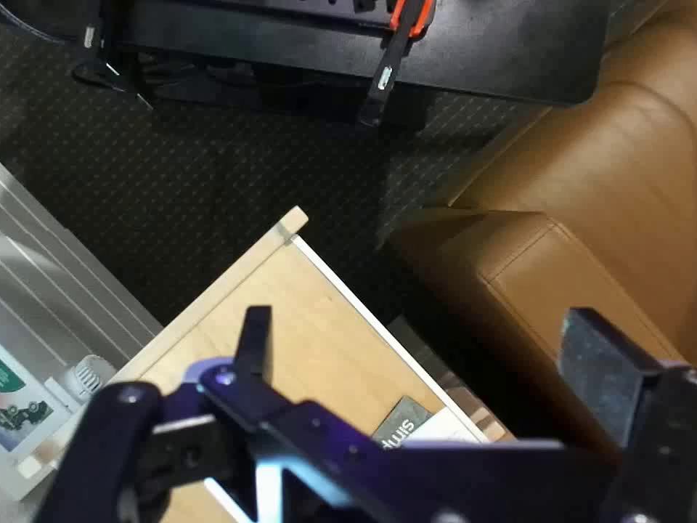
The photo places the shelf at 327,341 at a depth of 0.56 meters.
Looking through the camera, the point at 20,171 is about 1.17 meters away.
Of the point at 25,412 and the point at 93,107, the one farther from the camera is the point at 93,107.
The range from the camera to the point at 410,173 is 1.23 meters.
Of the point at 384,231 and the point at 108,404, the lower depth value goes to the point at 108,404.
